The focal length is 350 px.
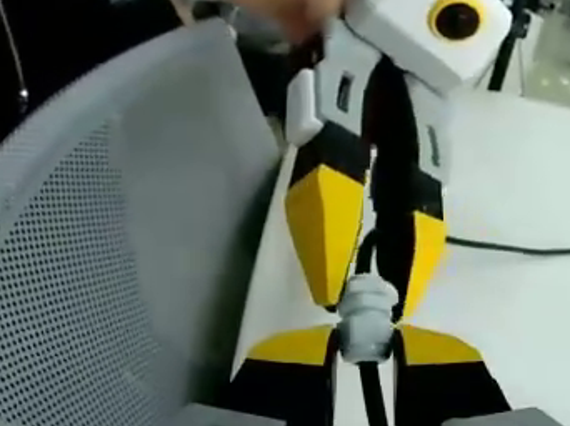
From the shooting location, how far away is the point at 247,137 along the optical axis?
0.348m

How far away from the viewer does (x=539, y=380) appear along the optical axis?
0.198m

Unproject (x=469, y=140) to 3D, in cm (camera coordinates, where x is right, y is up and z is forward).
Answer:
(24.8, 9.4, 42.4)

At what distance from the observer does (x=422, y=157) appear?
0.151 metres

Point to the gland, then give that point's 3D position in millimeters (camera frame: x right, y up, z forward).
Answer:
(365, 318), at (25, -35, 108)

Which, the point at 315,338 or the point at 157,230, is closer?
the point at 315,338

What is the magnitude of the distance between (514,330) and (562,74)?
4.206 meters

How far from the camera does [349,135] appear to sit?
5.34 inches

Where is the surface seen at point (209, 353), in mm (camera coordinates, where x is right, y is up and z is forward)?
(-59, -105, 245)

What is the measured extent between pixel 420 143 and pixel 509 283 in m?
0.199

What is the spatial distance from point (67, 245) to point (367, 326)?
0.536 feet

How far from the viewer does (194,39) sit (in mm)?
273

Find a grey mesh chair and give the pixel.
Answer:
[52,277]

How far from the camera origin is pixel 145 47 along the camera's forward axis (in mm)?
238

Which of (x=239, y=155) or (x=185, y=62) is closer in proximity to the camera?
(x=185, y=62)

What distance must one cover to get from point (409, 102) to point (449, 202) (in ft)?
0.701

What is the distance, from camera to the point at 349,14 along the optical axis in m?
0.153

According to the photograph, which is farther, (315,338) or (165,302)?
(165,302)

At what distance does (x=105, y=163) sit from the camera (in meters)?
0.202
